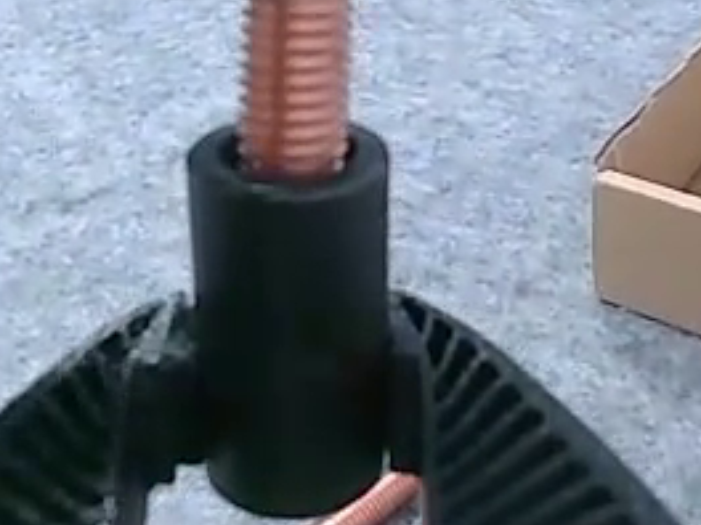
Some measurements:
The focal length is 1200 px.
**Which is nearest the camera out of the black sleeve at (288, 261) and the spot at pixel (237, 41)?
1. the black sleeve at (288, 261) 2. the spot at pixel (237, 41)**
1. the black sleeve at (288, 261)

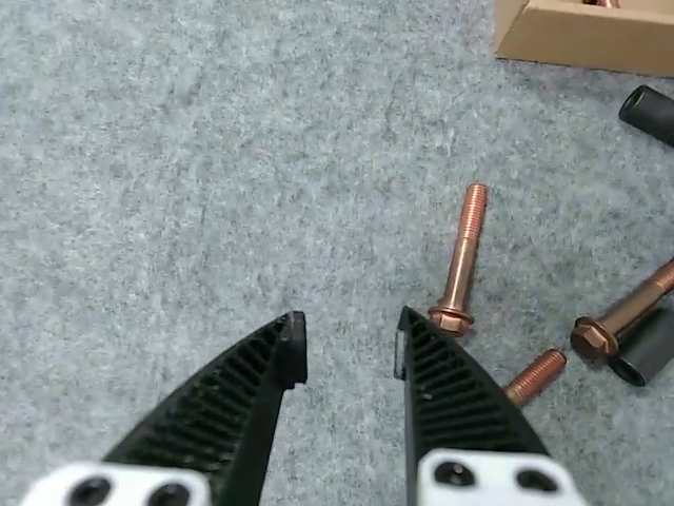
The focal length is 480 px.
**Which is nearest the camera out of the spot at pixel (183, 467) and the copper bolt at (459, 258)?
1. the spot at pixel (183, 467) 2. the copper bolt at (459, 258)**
1. the spot at pixel (183, 467)

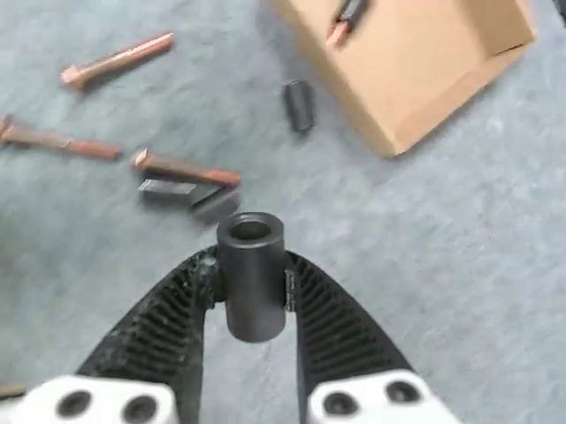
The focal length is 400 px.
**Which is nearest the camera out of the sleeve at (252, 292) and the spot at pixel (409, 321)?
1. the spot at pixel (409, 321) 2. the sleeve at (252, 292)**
2. the sleeve at (252, 292)

